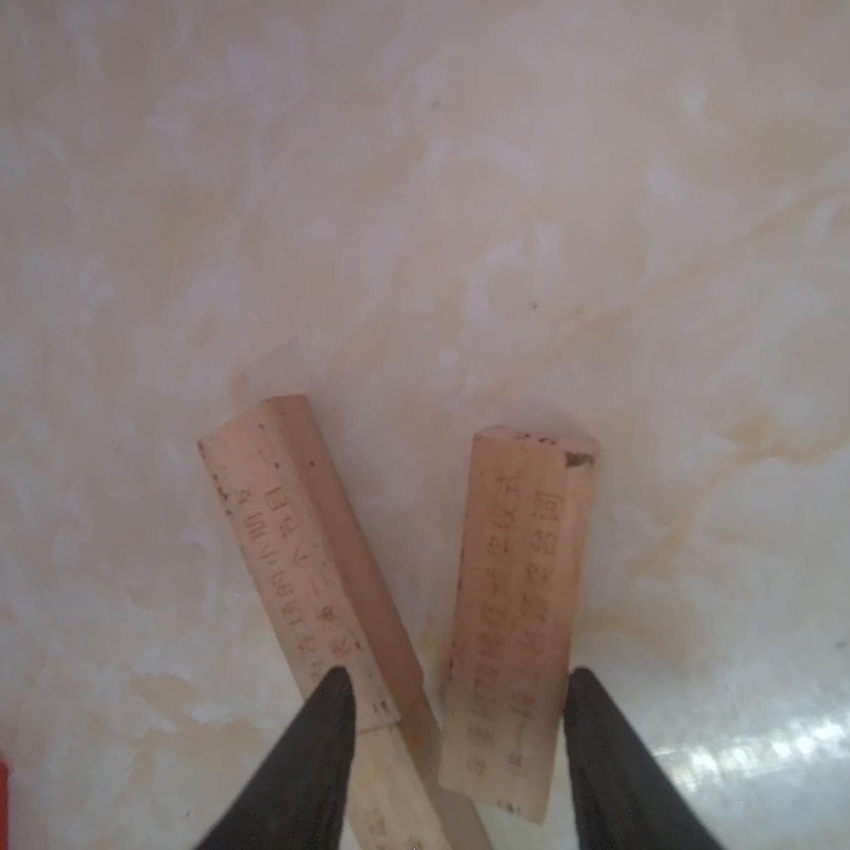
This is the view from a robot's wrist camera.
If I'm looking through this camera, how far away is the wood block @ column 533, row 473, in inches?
3.4 in.

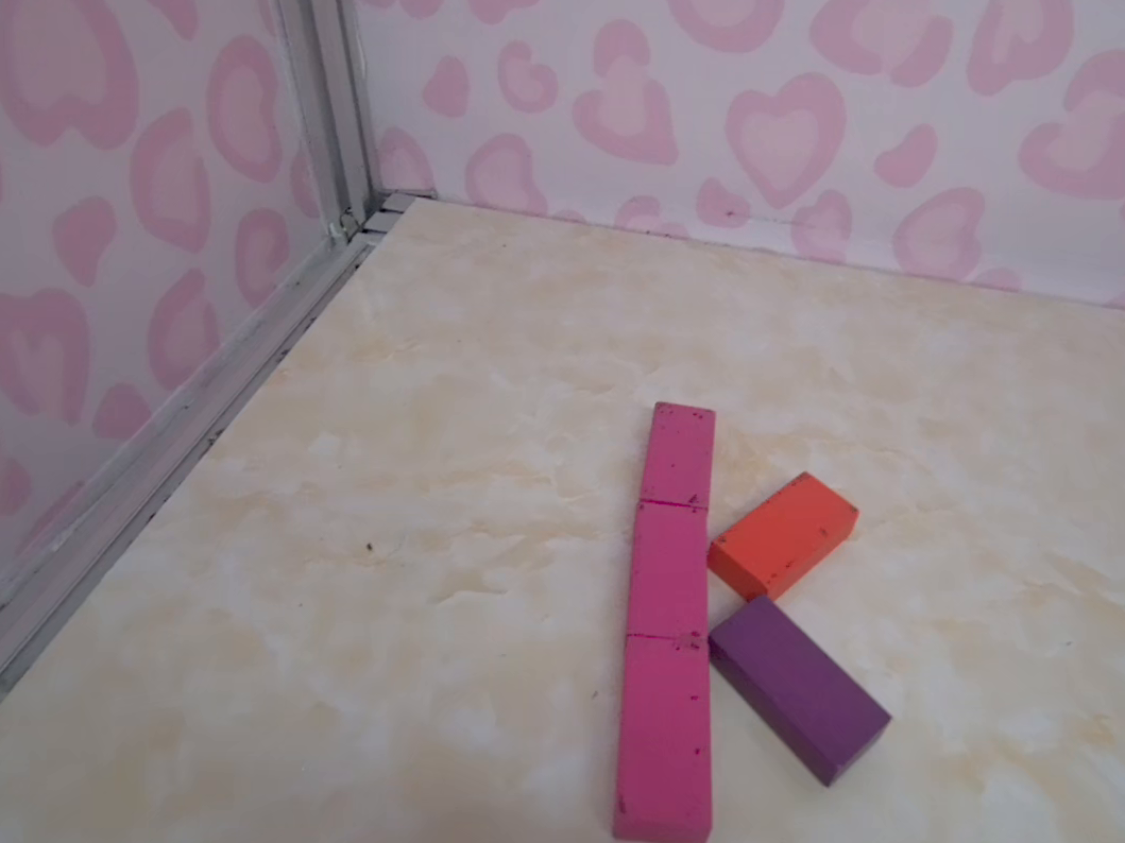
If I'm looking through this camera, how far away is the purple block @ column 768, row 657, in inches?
9.7 in.

